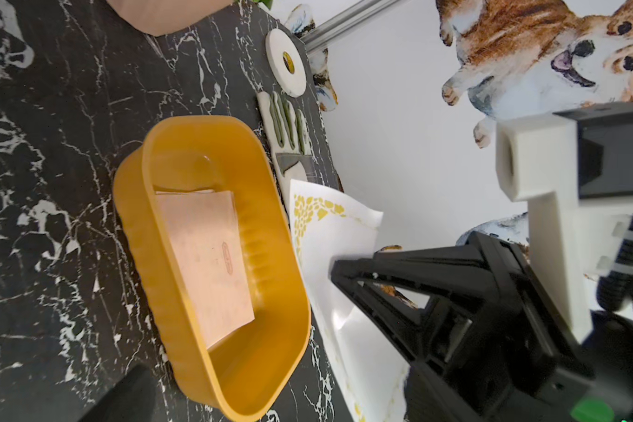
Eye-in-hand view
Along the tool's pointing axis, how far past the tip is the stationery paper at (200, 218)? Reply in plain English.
Approx. 20.1 centimeters.
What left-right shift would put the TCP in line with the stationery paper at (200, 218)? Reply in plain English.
That's 7.9 centimeters to the left.
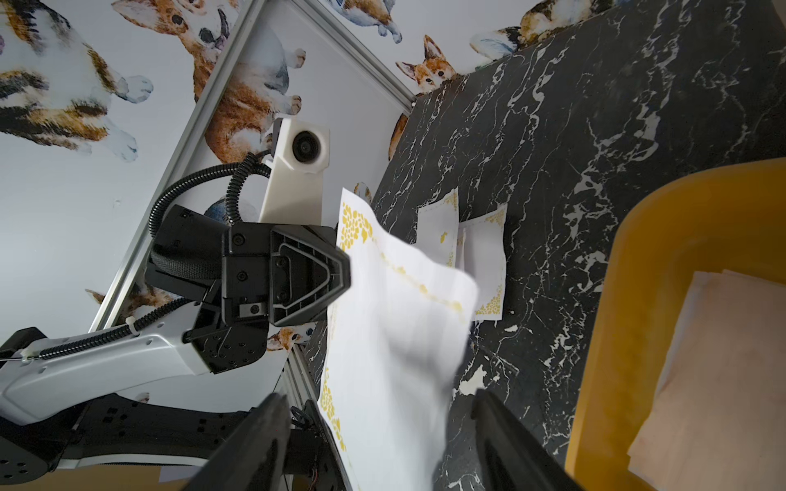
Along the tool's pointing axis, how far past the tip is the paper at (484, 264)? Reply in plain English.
Approx. 24.5 centimeters.
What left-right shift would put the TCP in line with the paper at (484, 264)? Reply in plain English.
That's 12.9 centimeters to the right.
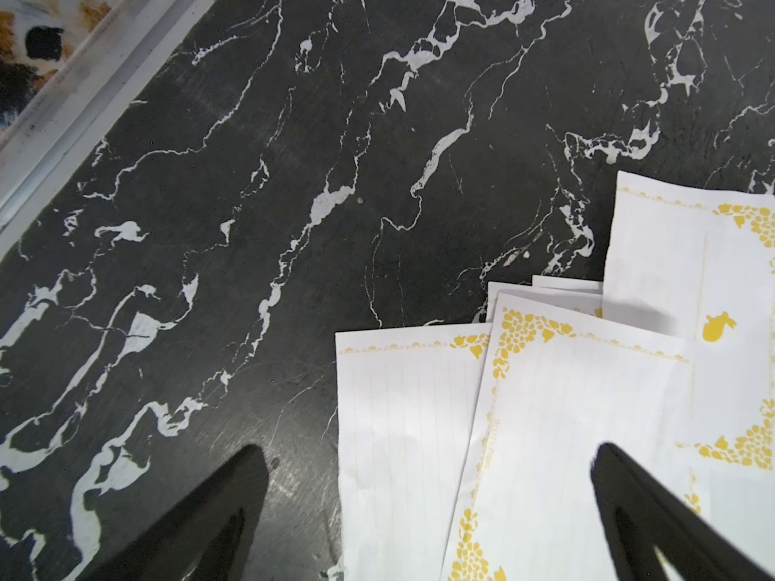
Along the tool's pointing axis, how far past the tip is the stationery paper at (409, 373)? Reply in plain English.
Approx. 7.4 centimeters.
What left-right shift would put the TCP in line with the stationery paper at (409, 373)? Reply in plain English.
That's 1.1 centimeters to the left.
